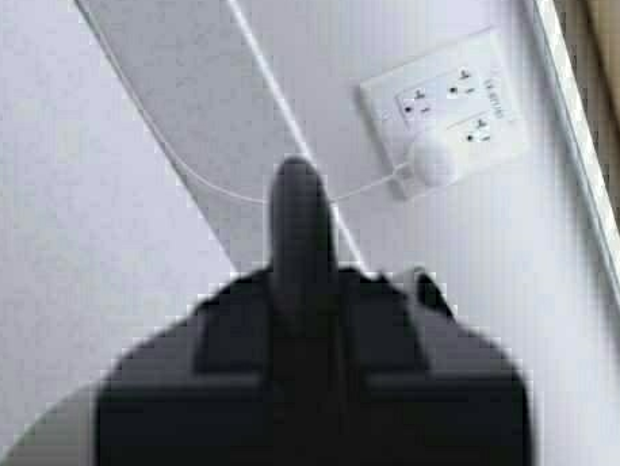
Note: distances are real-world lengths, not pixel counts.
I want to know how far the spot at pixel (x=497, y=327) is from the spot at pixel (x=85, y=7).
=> ~42.0 centimetres
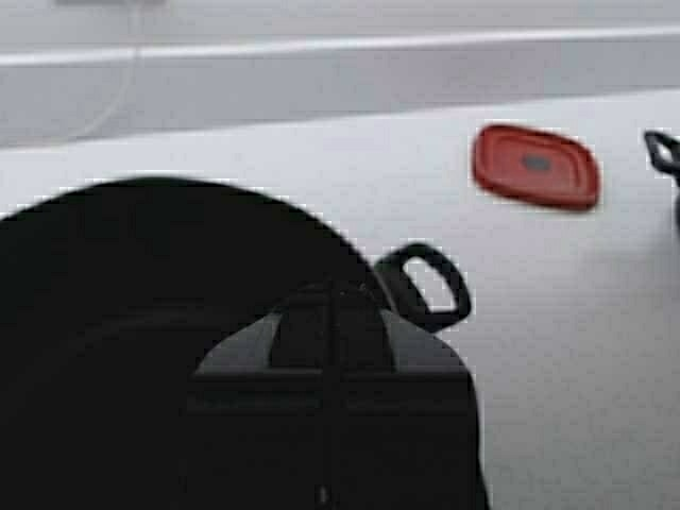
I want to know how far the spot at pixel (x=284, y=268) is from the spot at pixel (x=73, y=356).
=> ~17.3 centimetres
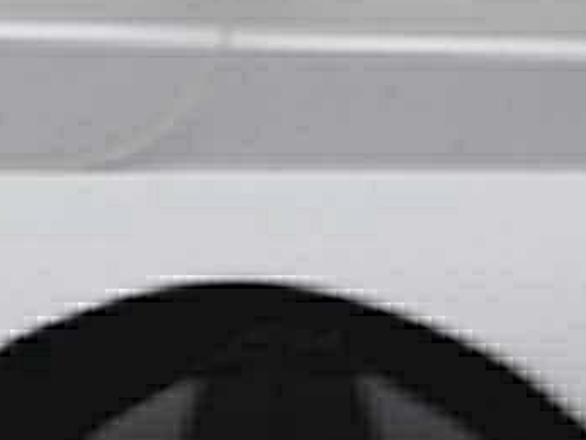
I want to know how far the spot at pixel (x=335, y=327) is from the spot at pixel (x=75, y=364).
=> ~10.4 centimetres
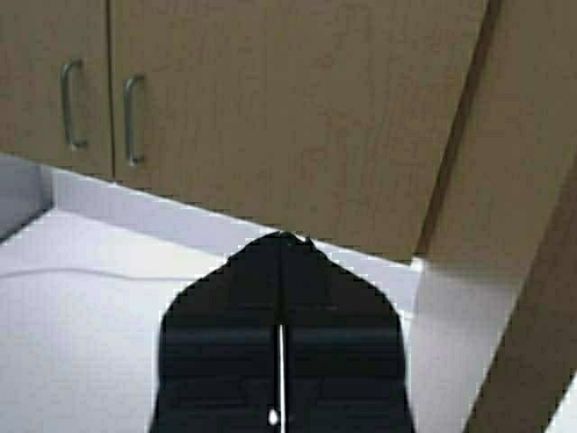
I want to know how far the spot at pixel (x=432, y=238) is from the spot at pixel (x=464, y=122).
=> ~11.3 centimetres
